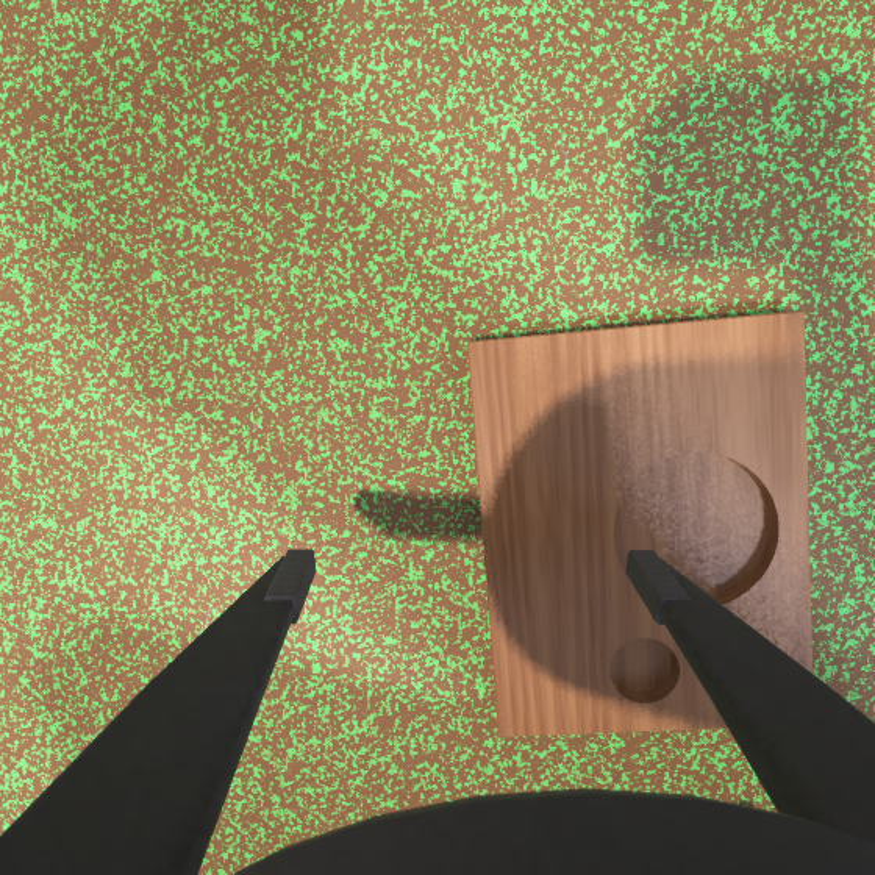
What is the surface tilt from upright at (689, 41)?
90 deg

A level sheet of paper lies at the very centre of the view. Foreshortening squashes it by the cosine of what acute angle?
7 deg

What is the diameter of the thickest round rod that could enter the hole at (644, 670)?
2.0 centimetres

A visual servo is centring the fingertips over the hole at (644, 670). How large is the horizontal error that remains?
6.6 centimetres

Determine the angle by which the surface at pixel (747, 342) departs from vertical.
90 deg

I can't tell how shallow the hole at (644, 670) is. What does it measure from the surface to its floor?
0.6 centimetres

